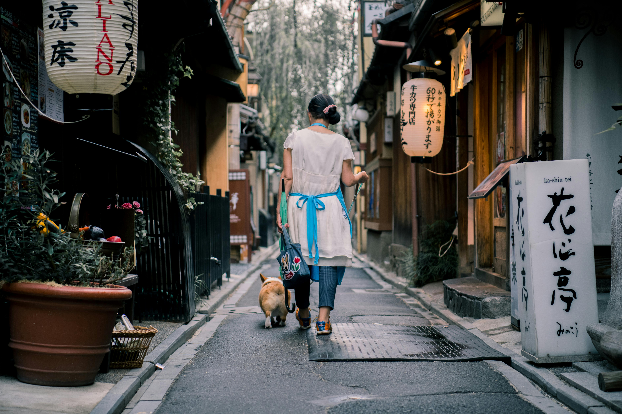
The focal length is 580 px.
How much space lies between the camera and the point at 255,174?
2820cm

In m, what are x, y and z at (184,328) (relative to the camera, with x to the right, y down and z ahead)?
(-1.42, 1.36, 6.47)

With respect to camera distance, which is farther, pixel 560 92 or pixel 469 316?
pixel 469 316

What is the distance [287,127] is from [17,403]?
23.4m

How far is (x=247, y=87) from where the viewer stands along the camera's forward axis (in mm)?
19984

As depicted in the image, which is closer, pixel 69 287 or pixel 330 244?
pixel 69 287

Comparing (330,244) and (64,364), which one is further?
(330,244)

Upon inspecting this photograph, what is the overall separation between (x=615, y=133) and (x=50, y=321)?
5.47 meters

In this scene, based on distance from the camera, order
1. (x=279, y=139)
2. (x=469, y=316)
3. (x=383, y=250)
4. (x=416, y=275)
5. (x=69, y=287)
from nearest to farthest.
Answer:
(x=69, y=287) → (x=469, y=316) → (x=416, y=275) → (x=383, y=250) → (x=279, y=139)

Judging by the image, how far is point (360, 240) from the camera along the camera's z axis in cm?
2530

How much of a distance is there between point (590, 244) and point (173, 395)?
3.40 meters

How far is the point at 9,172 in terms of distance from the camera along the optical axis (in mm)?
4441

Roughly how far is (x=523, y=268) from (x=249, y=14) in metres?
21.1

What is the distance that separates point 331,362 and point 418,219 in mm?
7645

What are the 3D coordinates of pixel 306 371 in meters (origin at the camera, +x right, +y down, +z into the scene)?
(-0.04, 1.33, 4.67)

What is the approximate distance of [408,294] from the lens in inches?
424

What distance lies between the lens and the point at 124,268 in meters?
4.46

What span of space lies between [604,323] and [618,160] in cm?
222

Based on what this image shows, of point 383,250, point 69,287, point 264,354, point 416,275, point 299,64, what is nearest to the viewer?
point 69,287

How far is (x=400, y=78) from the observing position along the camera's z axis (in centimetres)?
1451

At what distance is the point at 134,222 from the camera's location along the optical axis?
600 centimetres

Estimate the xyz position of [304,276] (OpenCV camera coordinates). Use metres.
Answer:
(-0.07, 0.68, 5.70)

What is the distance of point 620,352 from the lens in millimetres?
3838
